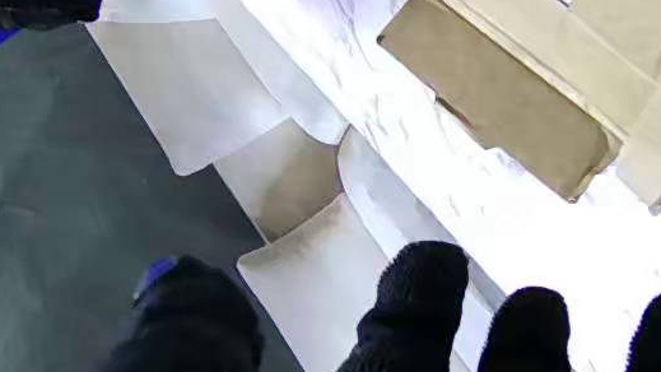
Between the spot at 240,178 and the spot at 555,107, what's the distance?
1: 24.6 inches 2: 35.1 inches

1

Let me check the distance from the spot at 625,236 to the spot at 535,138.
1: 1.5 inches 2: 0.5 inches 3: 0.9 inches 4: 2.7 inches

4

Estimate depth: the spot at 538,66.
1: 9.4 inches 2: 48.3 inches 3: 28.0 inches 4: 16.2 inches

1

